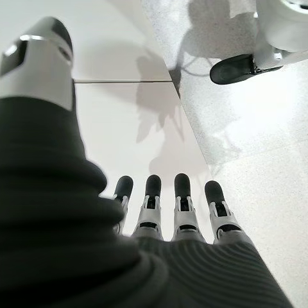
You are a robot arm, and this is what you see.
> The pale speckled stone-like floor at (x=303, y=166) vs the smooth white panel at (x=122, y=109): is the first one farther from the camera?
yes
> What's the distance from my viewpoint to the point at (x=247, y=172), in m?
Somewhere near 0.606 metres.
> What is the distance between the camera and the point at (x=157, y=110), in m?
The point at (x=157, y=110) sits about 0.356 metres away.
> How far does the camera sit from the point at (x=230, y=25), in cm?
Roughly 51.1 centimetres from the viewpoint.
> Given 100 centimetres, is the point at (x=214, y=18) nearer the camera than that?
yes
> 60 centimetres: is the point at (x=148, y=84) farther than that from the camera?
no
